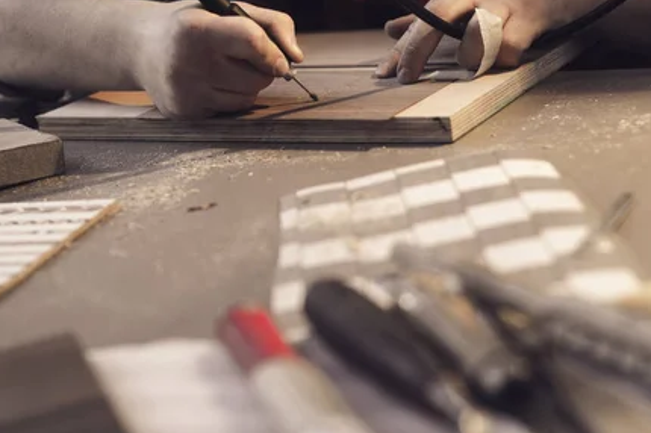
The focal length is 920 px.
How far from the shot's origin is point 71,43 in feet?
3.30

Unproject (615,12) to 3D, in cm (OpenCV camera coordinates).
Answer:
(33, -23, 104)

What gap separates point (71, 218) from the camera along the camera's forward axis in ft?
2.14

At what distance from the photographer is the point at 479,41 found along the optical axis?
0.88 meters

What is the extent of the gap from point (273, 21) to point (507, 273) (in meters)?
0.46

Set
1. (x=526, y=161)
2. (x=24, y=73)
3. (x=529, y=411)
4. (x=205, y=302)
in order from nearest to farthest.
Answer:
(x=529, y=411), (x=205, y=302), (x=526, y=161), (x=24, y=73)

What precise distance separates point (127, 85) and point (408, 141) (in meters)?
0.37

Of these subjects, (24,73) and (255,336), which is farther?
(24,73)

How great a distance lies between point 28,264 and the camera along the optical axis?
58 centimetres

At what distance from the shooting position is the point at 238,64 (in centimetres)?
83

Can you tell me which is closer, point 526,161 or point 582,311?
point 582,311

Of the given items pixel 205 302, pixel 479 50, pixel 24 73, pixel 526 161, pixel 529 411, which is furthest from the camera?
pixel 24 73

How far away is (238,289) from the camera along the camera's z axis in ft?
1.71

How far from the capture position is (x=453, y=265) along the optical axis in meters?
0.42

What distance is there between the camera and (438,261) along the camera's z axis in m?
0.43

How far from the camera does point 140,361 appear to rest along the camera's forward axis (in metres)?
0.43

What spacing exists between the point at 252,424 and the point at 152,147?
0.53 meters

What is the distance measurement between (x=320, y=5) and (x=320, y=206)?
85 cm

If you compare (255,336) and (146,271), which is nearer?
(255,336)

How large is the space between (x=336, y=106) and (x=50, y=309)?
386 millimetres

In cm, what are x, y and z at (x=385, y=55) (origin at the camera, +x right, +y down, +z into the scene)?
(7, -19, 106)

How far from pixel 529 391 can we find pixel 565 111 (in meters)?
0.51

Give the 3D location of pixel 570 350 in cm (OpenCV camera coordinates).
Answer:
(10, 5, 36)
